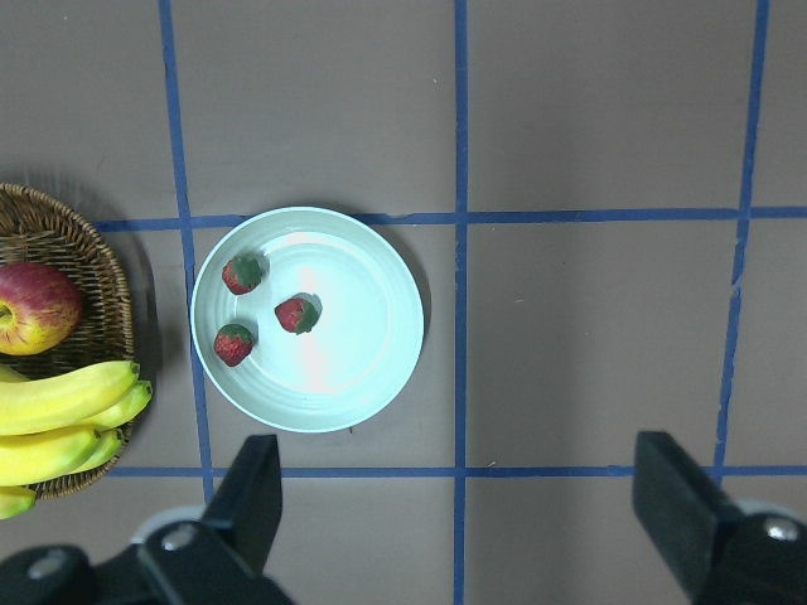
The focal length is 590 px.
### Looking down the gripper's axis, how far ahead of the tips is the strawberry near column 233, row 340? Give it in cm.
32.2 centimetres or so.

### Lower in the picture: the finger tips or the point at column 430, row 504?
In the picture, the point at column 430, row 504 appears lower than the finger tips.

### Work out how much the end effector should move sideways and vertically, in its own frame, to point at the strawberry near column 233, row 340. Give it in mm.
Move the gripper 168 millimetres to the left and 63 millimetres down.

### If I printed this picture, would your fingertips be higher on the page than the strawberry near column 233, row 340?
No.

